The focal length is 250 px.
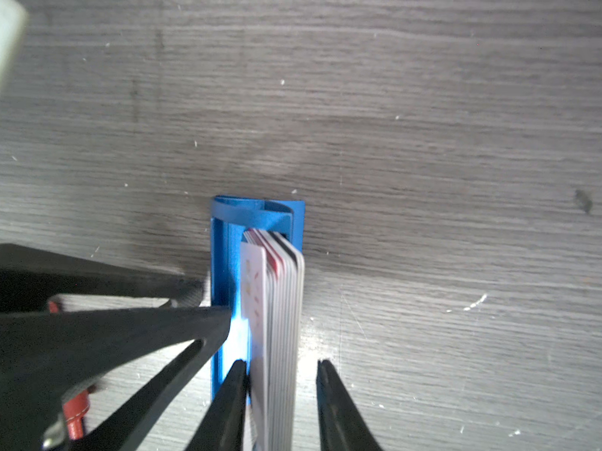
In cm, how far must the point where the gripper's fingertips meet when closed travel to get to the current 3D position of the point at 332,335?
4.4

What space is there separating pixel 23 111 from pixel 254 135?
0.128 metres

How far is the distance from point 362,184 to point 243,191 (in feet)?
0.191

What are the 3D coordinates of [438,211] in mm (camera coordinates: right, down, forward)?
(63, -6, 119)

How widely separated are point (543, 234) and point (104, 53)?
222 millimetres

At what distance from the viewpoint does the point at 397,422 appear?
0.455 ft

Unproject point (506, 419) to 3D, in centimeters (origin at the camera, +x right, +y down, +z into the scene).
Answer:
(10.5, 9.3, 13.2)

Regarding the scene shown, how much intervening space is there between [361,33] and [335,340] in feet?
0.448

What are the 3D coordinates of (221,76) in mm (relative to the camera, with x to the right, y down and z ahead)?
(-38, -65, 119)

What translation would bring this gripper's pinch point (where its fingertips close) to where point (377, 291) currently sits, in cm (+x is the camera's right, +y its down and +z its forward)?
(4.0, -2.0, 3.3)

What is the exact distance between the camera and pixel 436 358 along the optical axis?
0.428ft

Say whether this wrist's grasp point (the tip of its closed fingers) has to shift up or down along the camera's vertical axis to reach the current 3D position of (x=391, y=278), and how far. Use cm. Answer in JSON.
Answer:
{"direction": "up", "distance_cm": 2.6}

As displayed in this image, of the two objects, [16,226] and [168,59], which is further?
[16,226]

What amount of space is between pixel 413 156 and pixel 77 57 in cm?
17.0

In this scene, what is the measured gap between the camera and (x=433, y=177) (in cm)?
11.7

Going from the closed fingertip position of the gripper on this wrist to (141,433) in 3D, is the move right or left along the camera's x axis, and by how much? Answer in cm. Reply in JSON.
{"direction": "left", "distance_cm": 5.6}

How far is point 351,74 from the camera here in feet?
0.371

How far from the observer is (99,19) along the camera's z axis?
0.393 feet

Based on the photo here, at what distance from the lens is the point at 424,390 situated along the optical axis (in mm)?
134

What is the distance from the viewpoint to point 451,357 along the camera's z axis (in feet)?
0.425

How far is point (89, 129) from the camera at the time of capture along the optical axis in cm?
12.9

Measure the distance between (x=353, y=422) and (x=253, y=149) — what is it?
0.107 m

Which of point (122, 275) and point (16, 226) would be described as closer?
point (122, 275)

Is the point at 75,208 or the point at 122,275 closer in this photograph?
the point at 122,275

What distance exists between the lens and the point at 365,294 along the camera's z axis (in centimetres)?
12.9
